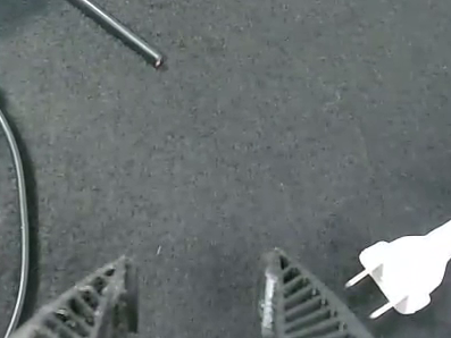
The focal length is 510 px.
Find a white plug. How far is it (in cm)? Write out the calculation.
Position in the image: (407, 267)
Edge pixels: (404, 237), (426, 305)
Size in pixels = √((426 - 404)² + (305 - 237)²) = 71 px
Actual size ≈ 2.1 cm
Distance from the camera = focal length · actual size / size in pixels = 510 · 2.1 / 71 = 15.1 cm
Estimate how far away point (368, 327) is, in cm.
16.3
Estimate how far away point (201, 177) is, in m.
0.18
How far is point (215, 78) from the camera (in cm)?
18.8
